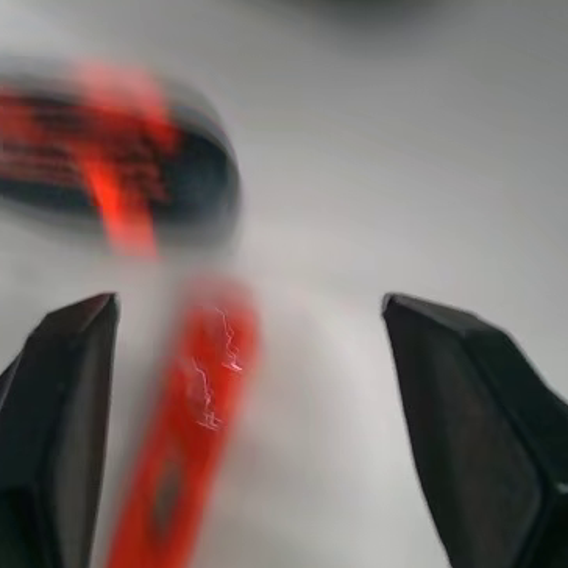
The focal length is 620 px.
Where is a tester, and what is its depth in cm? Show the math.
Location: (205, 398)
Opposite edges: (140, 449), (214, 473)
Span in the image = √((214 − 140)² + (473 − 449)²) = 78 px
True span ≈ 1.7 cm
Distance = focal length × true span / span in the image = 620 × 1.7 / 78 = 13.5 cm
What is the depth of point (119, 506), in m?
0.127
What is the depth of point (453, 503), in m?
0.076
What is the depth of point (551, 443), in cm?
6.3
